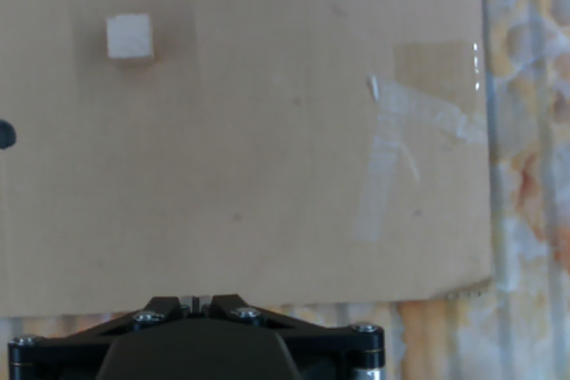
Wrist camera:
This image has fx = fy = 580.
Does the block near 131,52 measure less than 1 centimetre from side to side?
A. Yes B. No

B

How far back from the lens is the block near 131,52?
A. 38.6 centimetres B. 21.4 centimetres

A

